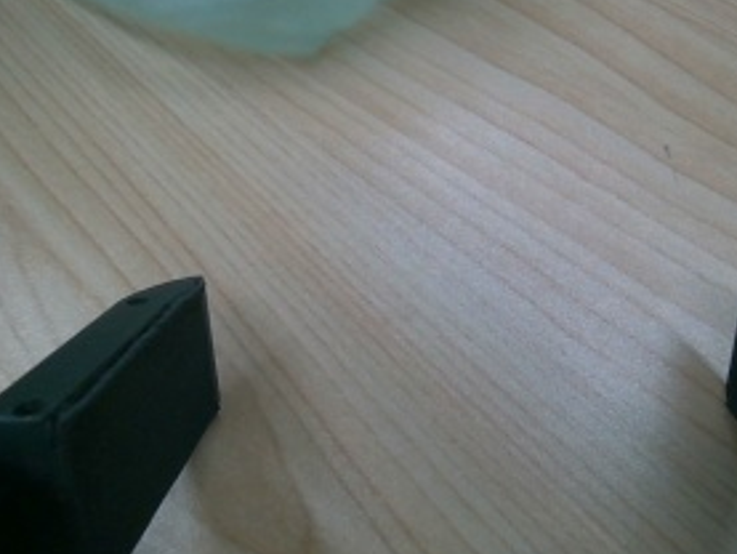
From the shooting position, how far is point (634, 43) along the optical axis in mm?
131

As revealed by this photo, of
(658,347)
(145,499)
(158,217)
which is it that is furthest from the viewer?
(158,217)

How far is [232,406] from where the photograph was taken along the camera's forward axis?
102 millimetres

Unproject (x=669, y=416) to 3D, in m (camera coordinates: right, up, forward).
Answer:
(0.051, -0.024, 0.093)

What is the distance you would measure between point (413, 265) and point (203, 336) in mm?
42

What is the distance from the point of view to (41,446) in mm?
59

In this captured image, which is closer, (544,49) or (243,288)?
(243,288)

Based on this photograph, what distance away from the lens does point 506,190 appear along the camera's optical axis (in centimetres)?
11.6

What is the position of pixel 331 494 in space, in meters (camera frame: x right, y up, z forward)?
(-0.006, -0.034, 0.094)

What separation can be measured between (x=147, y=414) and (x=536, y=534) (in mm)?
59

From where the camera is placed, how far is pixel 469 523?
90mm

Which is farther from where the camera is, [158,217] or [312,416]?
[158,217]

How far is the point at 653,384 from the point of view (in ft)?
0.31

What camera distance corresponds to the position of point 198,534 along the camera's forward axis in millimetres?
93

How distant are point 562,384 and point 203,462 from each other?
61 millimetres

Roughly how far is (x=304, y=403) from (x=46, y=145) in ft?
0.27

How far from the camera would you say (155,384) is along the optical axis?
7.4 cm

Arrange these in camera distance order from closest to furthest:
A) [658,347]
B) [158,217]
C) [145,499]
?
[145,499], [658,347], [158,217]

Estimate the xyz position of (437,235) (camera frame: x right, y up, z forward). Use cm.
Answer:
(1.4, 0.8, 11.3)

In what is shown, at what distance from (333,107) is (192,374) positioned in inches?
2.78

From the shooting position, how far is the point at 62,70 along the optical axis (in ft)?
0.46
